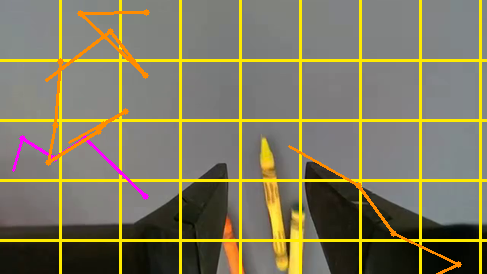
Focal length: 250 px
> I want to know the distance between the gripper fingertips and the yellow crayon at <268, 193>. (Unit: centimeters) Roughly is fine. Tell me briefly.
About 4 cm from the yellow crayon at <268, 193>.
